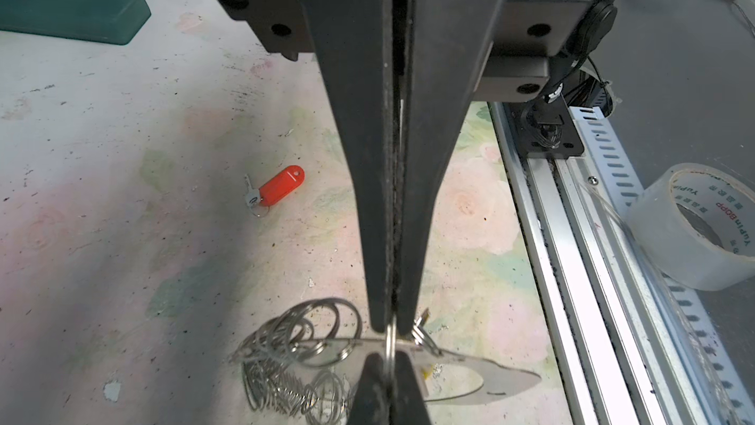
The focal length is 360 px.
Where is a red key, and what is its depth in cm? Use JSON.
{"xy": [289, 178], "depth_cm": 33.0}
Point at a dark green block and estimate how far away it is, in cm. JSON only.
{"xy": [9, 3], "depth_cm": 41.2}
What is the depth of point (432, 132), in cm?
7.6
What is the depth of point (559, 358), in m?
0.271
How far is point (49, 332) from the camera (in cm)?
25.0
